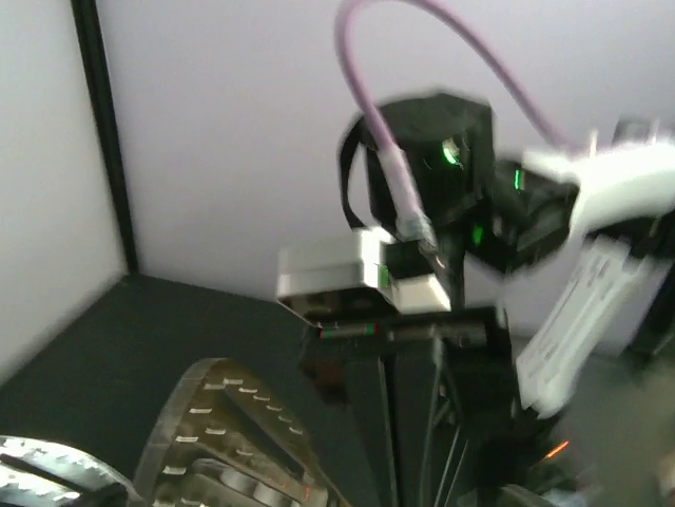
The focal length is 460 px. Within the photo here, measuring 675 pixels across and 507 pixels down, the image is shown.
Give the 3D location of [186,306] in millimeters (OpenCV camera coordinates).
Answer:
(-296, 104, 882)

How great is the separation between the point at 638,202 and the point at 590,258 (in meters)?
0.109

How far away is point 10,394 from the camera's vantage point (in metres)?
0.672

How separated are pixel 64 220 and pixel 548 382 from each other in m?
0.800

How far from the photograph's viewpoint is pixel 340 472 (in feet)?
1.976

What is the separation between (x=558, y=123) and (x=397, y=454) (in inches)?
25.31

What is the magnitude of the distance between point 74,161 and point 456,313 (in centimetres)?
80.3

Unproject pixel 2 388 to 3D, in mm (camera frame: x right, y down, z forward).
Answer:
(-523, 210, 681)

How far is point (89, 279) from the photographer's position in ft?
2.897

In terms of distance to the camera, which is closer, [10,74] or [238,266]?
[10,74]

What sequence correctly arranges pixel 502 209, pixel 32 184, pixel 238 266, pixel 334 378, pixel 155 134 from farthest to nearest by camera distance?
pixel 238 266 → pixel 155 134 → pixel 32 184 → pixel 502 209 → pixel 334 378

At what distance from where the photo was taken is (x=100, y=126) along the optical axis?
0.832m

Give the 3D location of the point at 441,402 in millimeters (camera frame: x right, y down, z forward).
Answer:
(44, 64, 197)

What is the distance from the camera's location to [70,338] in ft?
2.575

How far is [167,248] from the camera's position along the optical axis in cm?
97.5

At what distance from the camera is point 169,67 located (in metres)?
0.775

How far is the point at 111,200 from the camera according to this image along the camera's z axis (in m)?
0.906

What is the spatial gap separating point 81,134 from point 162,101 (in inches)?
6.18

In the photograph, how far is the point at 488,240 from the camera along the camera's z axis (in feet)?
0.994

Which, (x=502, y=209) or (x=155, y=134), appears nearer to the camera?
(x=502, y=209)

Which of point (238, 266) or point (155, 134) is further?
point (238, 266)

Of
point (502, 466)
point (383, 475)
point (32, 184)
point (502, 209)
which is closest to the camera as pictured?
point (383, 475)

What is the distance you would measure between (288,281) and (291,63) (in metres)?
0.638
